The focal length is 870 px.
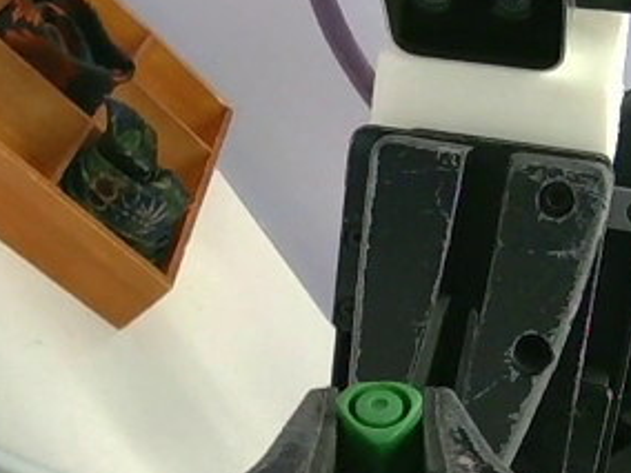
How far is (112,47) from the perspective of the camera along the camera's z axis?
1.960ft

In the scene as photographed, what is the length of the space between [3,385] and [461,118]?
0.329 m

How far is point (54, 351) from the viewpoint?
1.603 ft

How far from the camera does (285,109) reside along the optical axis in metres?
0.811

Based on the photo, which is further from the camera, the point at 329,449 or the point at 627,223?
the point at 627,223

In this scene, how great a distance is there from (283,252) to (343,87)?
0.544ft

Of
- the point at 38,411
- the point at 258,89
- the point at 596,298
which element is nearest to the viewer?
the point at 596,298

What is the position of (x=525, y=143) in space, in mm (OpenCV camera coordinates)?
(48, -21, 197)

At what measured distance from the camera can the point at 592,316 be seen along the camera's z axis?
0.201 meters

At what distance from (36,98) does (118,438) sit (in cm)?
21.8

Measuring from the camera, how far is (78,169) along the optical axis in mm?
520

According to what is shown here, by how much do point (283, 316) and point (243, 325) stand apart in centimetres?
5.8

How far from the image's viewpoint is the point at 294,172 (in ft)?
2.689

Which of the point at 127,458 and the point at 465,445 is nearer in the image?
the point at 465,445

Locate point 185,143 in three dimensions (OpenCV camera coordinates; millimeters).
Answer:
(-94, -68, 655)

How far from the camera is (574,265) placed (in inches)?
6.89

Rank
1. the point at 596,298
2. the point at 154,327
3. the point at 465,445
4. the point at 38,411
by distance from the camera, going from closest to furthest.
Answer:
the point at 465,445 → the point at 596,298 → the point at 38,411 → the point at 154,327

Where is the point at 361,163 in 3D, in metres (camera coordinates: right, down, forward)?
(0.011, -0.017, 0.200)

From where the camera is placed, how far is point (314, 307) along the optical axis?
0.750 meters

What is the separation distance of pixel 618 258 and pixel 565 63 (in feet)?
0.155

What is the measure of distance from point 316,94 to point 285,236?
0.137 m

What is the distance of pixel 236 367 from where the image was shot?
2.007 feet

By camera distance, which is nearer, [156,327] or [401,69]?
[401,69]
